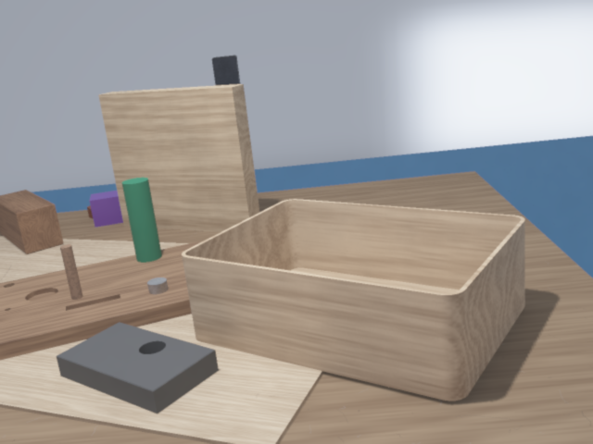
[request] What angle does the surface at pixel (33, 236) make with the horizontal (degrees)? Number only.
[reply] 90
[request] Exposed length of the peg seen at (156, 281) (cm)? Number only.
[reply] 0.8
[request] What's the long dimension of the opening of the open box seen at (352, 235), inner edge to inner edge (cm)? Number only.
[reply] 18.3
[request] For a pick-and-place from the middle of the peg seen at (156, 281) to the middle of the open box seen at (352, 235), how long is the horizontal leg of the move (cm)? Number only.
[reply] 15.7
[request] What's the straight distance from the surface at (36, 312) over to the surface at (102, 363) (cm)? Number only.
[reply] 12.0
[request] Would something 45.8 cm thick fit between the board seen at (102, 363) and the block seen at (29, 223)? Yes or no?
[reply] No.
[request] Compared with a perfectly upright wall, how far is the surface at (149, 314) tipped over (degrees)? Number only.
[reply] 0
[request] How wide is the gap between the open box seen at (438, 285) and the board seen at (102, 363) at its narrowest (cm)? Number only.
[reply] 2.2
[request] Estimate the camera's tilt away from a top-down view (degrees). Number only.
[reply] 72
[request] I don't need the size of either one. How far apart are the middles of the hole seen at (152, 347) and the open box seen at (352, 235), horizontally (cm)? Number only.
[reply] 13.6
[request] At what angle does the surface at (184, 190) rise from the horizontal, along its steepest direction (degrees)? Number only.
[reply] 90
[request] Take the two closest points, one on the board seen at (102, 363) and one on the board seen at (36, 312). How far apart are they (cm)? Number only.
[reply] 1.7
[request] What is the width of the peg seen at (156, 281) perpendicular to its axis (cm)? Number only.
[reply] 1.4
